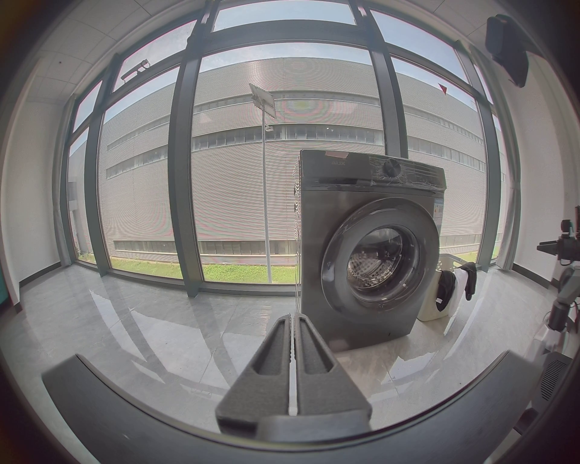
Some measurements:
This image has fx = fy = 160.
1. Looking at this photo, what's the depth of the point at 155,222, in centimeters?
107.0
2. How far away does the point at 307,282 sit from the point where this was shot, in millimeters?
508
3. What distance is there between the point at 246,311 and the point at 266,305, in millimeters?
144
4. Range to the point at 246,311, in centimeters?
92.2
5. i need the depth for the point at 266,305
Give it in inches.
39.2
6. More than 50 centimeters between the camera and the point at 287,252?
yep
